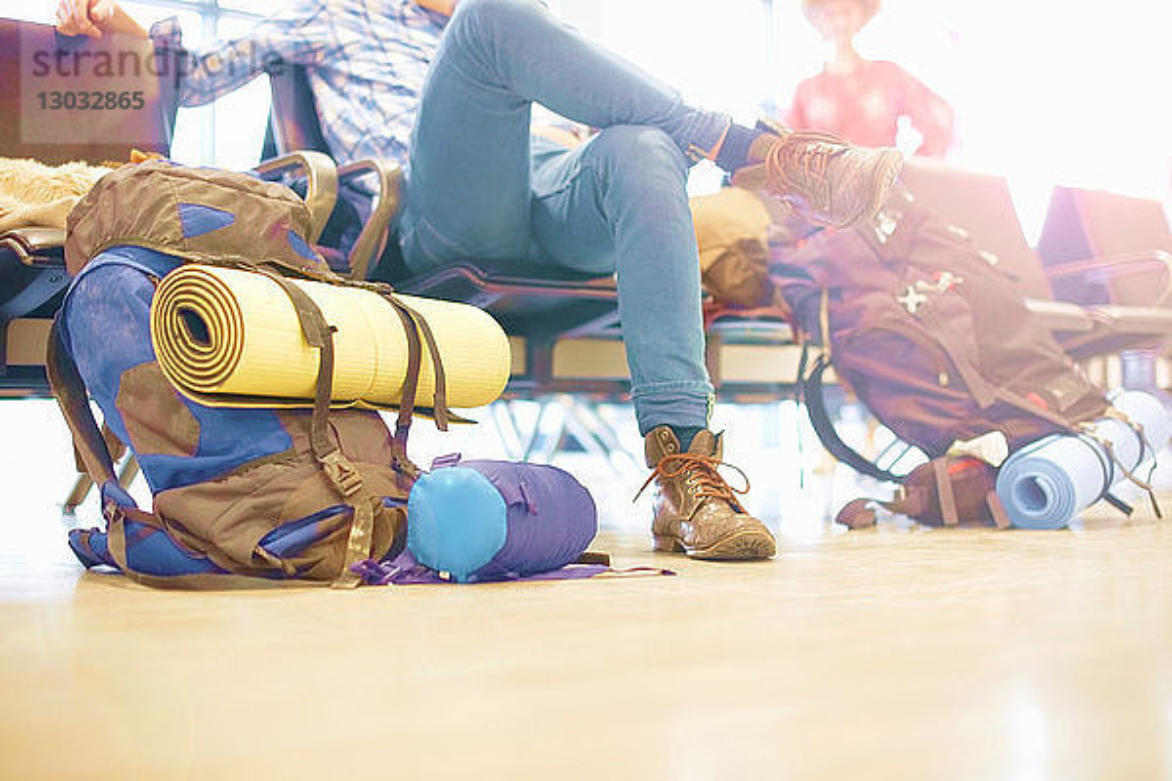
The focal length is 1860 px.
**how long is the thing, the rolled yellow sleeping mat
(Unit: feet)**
My estimate is 1.6 ft.

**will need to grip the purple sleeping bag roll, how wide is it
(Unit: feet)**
Roughly 0.5 ft.

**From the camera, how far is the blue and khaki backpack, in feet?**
Looks like 8.6 ft.

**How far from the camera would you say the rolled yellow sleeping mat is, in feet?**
About 8.4 ft from the camera.

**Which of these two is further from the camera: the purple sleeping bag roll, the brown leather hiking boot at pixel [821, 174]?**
Probably the brown leather hiking boot.

